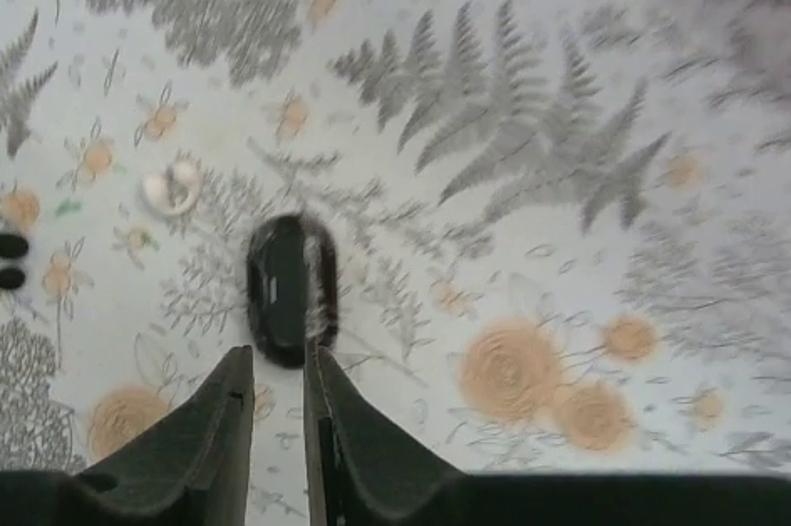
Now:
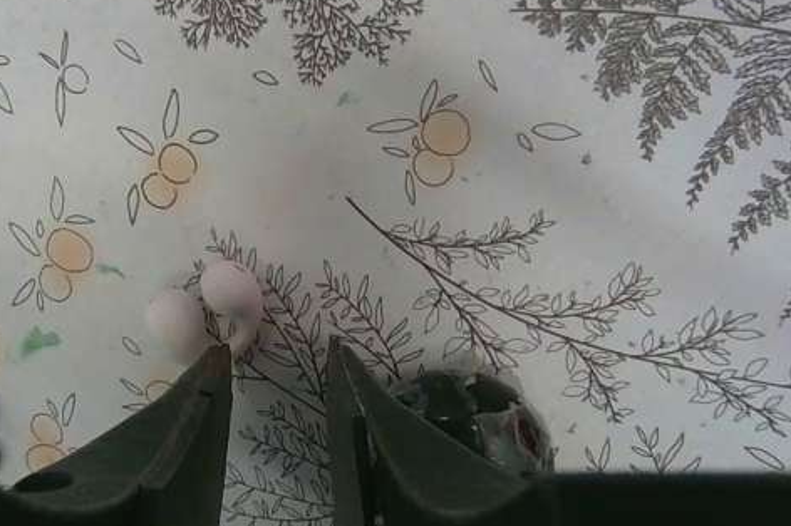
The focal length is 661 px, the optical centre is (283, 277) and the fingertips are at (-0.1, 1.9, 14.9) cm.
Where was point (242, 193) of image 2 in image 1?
[196, 133]
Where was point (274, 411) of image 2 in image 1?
[199, 248]
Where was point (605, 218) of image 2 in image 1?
[364, 154]
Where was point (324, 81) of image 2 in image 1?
[241, 86]
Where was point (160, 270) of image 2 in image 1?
[147, 169]
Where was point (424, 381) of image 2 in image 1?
[278, 227]
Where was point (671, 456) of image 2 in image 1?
[395, 272]
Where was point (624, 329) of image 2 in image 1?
[373, 207]
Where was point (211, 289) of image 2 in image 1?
[174, 180]
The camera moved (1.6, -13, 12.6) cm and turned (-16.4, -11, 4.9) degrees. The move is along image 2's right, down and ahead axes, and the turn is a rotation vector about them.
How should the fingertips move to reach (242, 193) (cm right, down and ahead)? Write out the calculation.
In image 1: (196, 133)
Lens distortion: small
Without the rotation = (196, 133) rotated by (16.4, 11, -4.9) degrees = (300, -79)
Shift in y = -79 - 193 = -272 px
Pixels from centre = -79 - 277 = -356 px
Depth = (focal length · move down - pixels from centre · move ahead) / shift = (661 · (-13) - (-356) · 12.6) / (-272) = (-8593 - (-4485.6)) / (-272) = -4107.4 / (-272) = 15.1 cm
Right of the camera = (x - centre x) · depth / focal length = (242 - 283) · 15.1 / 661 = -0.9 cm
Down from the camera = (y - centre y) · depth / focal length = (193 - 277) · 15.1 / 661 = -1.9 cm
Offset = (right, down, depth) - fingertips = (-0.9, -1.9, 15.1) - (-0.1, 1.9, 14.9) = (-0.8, -3.8, 0.2) cm
Would the fingertips close on that exact spot? no
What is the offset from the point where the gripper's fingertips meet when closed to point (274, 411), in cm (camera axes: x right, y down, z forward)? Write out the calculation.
In image 1: (199, 248)
Lens distortion: small
Without the rotation = (199, 248) rotated by (16.4, 11, -4.9) degrees = (315, 53)
Shift in y = 53 - 411 = -358 px
Pixels from centre = 53 - 277 = -224 px
Depth = (focal length · move down - pixels from centre · move ahead) / shift = (661 · (-13) - (-224) · 12.6) / (-358) = (-8593 - (-2822.4)) / (-358) = -5770.6 / (-358) = 16.1 cm
Right of the camera = (x - centre x) · depth / focal length = (274 - 283) · 16.1 / 661 = -0.2 cm
Down from the camera = (y - centre y) · depth / focal length = (411 - 277) · 16.1 / 661 = 3.3 cm
Offset = (right, down, depth) - fingertips = (-0.2, 3.3, 16.1) - (-0.1, 1.9, 14.9) = (-0.1, 1.4, 1.2) cm
Would the fingertips close on that exact spot? maybe
